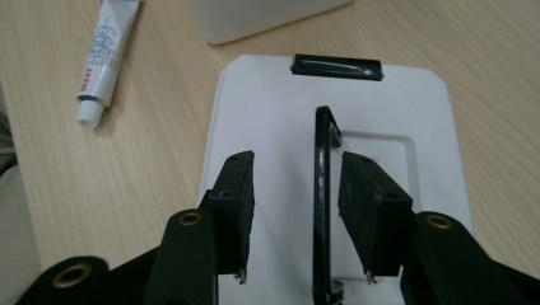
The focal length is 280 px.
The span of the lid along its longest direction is 2.0 cm.
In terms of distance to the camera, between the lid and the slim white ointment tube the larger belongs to the slim white ointment tube.
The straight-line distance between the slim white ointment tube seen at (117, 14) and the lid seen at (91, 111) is 9.6 cm.
